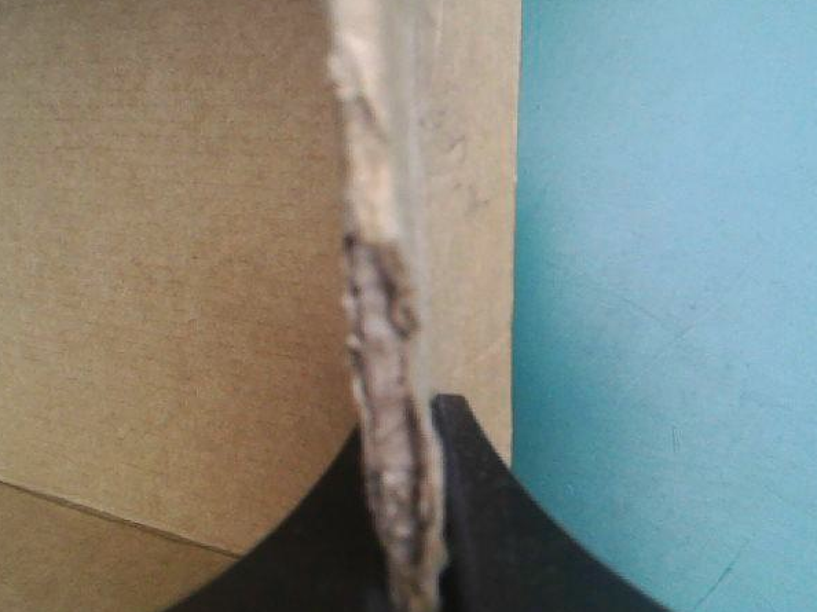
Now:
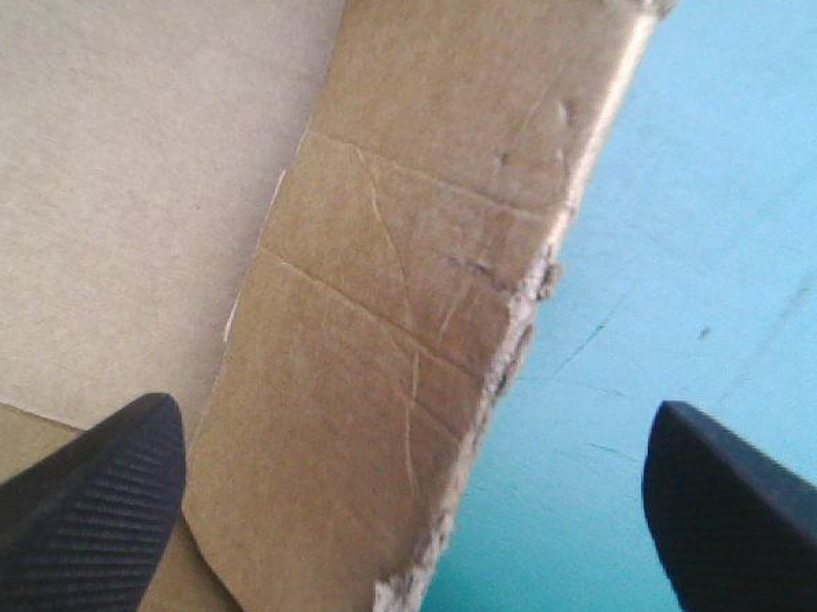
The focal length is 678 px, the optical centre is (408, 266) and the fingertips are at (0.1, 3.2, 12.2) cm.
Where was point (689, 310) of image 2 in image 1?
[812, 554]
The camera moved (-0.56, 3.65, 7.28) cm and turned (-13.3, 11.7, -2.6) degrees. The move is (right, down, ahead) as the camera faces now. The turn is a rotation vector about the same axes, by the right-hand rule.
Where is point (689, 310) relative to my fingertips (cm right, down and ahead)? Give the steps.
Same point in image 1: (812, 554)
Lens distortion: small
Corrected for the turn = (812, 554) rotated by (13.3, -11.7, 2.6) degrees = (616, 378)
Disparity in x = 616 - 689 = -73 px
Pixels from centre = 616 - 408 = 208 px
Depth = (focal length · move right - pixels from centre · move ahead) / disparity = (678 · (-0.56) - 208 · 7.28) / (-73) = (-379.68 - 1514.24) / (-73) = -1893.92 / (-73) = 25.9 cm
Right of the camera = (x - centre x) · depth / focal length = (689 - 408) · 25.9 / 678 = 10.7 cm
Down from the camera = (y - centre y) · depth / focal length = (310 - 266) · 25.9 / 678 = 1.7 cm
Offset = (right, down, depth) - fingertips = (10.7, 1.7, 25.9) - (0.1, 3.2, 12.2) = (10.6, -1.5, 13.7) cm
Would closing now pinch that exact spot? no
